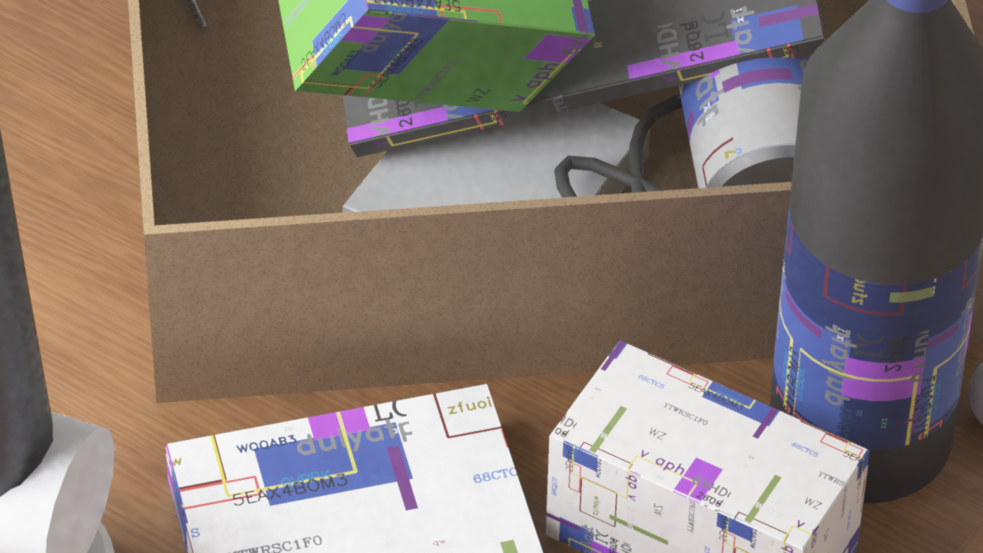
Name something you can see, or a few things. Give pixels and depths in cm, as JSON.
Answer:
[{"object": "bolt", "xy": [197, 14], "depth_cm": 214.3}]

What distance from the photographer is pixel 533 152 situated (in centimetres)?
205.3

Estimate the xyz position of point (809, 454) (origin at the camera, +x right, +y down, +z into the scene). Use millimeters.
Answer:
(143, 80, 1870)

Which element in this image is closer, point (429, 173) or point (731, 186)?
point (731, 186)

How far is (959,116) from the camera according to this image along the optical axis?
1.77m

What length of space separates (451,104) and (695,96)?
0.392ft

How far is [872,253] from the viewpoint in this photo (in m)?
1.82

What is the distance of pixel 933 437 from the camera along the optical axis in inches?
75.89

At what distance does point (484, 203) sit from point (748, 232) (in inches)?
4.98

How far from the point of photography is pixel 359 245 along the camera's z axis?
191.2 cm

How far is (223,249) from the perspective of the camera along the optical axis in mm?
1905

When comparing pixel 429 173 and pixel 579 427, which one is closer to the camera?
pixel 579 427

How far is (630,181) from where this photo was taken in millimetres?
2020

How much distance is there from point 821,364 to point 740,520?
88mm

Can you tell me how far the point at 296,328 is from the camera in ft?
6.40

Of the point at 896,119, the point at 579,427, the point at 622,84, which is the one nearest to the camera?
the point at 896,119

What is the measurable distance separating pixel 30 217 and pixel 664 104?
12.58 inches

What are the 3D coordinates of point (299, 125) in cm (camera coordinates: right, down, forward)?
(-9.7, -7.6, 209.9)
